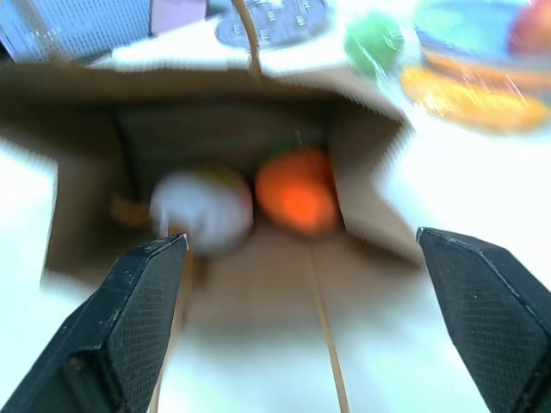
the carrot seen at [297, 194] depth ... 23cm
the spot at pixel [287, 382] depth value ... 19cm
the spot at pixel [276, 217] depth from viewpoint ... 25cm
